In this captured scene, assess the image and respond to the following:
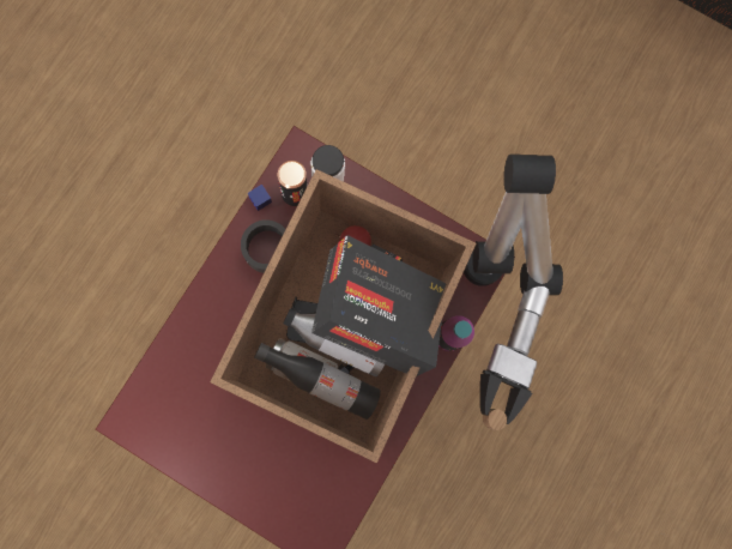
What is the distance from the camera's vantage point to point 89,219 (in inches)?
81.84

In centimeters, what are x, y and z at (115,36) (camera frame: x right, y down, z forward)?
(-76.7, -72.9, 217.7)

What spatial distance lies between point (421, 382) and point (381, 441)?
0.848 ft

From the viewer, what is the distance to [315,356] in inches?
52.70

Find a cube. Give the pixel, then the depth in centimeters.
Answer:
(259, 197), 140.7 centimeters

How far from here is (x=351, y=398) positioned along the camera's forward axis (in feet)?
4.15

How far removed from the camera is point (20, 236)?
2.06m

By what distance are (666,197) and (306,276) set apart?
129.6cm

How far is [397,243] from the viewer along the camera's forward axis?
1.42 meters

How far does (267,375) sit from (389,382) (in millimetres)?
237

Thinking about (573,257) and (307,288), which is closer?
(307,288)

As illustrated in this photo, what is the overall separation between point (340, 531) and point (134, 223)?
3.810 feet

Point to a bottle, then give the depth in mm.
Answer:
(455, 333), 1269 mm

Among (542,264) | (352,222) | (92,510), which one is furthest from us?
(92,510)

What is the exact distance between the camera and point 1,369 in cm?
199.4

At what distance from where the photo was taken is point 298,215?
1214 mm

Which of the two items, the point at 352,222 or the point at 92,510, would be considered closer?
the point at 352,222

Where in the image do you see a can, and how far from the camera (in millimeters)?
[292, 182], 1311 millimeters

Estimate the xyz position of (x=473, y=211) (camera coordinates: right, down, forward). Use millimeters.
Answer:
(319, -186, 2146)

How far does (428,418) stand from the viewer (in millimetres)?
2038
